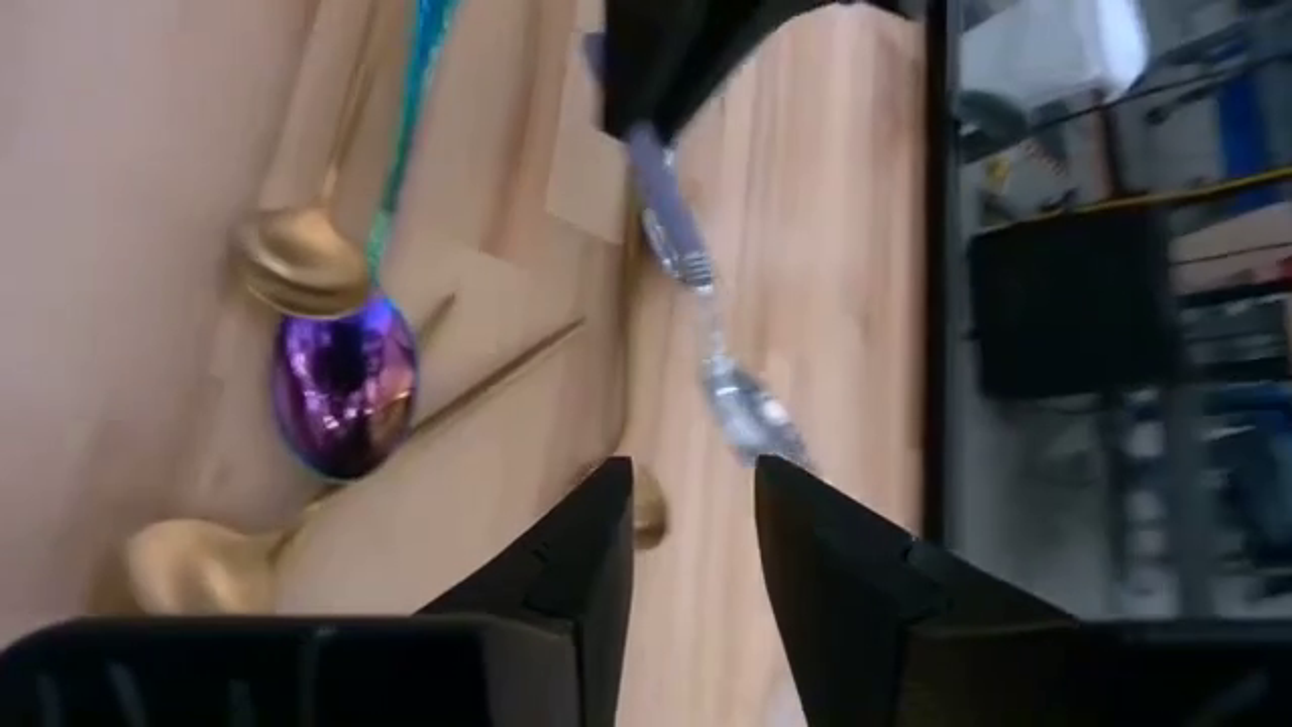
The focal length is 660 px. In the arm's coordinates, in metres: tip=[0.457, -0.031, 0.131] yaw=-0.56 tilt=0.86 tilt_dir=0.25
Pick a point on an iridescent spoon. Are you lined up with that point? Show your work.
Iridescent spoon: pixel (346, 384)
Spot straight below the gripper: (411, 498)
Offset right in the image ~ -0.030 m
Offset up in the image ~ 0.029 m
Image right, in the arm's axes = (cos(yaw), sin(yaw)) = (cos(-0.56), sin(-0.56)) = (0.847, -0.531)
Image up, in the arm's axes = (-sin(yaw), cos(yaw)) = (0.531, 0.847)
Move = offset right * image right + offset up * image up = -0.030 * (0.847, -0.531) + 0.029 * (0.531, 0.847) = (-0.010, 0.040) m
Goal = tip + move = (0.457, -0.031) + (-0.010, 0.040) = (0.447, 0.009) m
Distance to move = sqrt((-0.010)**2 + 0.040**2) = 0.041 m
Lined up (within 0.02 m)? 0.041 >= 0.02, so no
